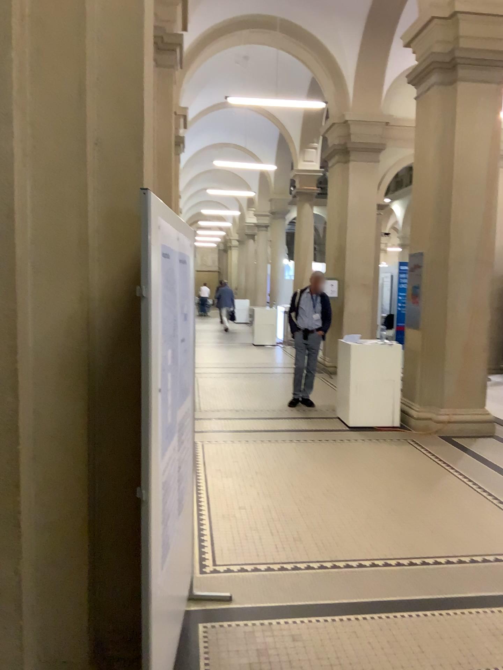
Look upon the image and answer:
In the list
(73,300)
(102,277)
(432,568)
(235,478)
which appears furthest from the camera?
(235,478)

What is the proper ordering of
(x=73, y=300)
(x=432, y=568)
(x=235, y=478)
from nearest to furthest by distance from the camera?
(x=73, y=300) < (x=432, y=568) < (x=235, y=478)

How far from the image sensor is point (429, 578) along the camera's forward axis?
3.18 metres

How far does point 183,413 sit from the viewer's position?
2.44 m

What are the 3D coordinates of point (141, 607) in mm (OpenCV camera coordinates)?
(-353, 871, 1768)

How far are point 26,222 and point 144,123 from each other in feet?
2.07

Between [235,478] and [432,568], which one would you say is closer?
[432,568]

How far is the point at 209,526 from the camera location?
3.79m

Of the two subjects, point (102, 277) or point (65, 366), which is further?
point (102, 277)

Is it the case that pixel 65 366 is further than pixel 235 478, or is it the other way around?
pixel 235 478

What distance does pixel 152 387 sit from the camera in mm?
1784

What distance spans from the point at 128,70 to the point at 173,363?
1102 millimetres

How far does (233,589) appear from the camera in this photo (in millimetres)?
3041

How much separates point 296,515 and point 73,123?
3.08 metres

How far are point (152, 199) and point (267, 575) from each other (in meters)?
2.30

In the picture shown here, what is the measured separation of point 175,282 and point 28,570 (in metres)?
1.13

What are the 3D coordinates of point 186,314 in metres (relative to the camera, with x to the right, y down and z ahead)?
(-0.28, -0.08, 2.36)

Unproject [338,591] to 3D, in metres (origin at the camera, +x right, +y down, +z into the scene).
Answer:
(0.46, 1.41, 3.03)

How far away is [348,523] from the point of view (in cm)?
388

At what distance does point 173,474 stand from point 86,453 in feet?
1.33

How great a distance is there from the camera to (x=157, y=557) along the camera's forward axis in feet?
5.85

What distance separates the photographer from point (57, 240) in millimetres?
1839

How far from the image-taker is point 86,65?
1817mm
